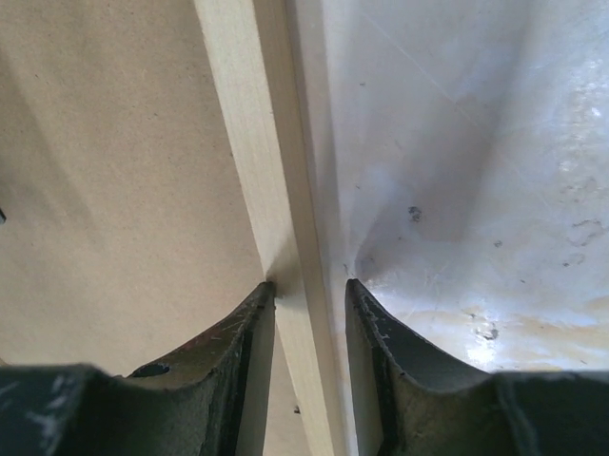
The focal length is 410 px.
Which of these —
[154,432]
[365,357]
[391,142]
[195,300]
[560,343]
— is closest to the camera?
[154,432]

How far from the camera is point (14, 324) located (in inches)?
12.24

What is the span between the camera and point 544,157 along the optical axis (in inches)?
3.84

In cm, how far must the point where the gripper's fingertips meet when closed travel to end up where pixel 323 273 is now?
0.7

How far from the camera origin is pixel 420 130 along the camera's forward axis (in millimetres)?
106

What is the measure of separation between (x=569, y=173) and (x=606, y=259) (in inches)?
1.18

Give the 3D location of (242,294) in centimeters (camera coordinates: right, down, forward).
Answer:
(-2.6, 2.8, 17.4)

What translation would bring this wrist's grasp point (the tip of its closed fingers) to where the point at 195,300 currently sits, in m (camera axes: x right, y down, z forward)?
(-0.053, 0.012, 0.043)

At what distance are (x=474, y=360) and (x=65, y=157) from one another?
0.175 meters

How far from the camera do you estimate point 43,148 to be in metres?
0.163

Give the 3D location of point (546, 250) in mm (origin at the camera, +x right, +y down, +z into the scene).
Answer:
(69, 6, 113)

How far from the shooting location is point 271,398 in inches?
8.91

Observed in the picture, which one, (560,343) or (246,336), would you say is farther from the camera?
(560,343)

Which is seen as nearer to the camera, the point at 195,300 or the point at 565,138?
the point at 565,138

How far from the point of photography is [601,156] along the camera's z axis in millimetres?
92

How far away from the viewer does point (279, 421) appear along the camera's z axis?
24.2cm

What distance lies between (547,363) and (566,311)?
0.091 feet

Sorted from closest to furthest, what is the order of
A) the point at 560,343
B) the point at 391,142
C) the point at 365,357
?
the point at 365,357, the point at 391,142, the point at 560,343

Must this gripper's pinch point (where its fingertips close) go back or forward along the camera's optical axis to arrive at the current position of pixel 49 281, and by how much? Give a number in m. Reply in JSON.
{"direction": "forward", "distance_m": 0.092}

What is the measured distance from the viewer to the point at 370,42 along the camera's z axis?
9.7 cm

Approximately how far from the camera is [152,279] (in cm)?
19.4

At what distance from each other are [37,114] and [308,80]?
10.7cm

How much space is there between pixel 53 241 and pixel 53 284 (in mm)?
46

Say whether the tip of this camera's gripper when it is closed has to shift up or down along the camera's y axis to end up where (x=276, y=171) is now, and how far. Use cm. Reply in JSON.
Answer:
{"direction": "up", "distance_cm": 3.7}

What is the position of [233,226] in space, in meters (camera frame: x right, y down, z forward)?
(-0.025, -0.001, 0.148)

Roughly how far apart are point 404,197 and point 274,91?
0.156ft
